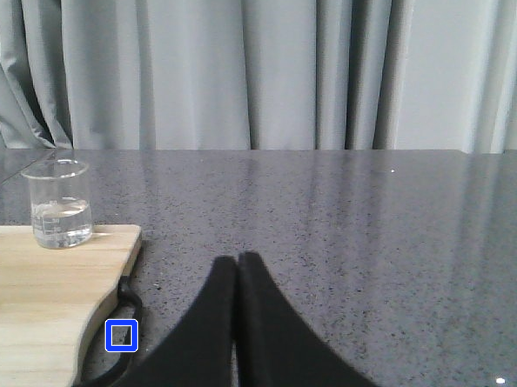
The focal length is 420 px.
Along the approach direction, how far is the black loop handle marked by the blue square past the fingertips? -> 0.118 m
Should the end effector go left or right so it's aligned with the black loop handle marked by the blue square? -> left
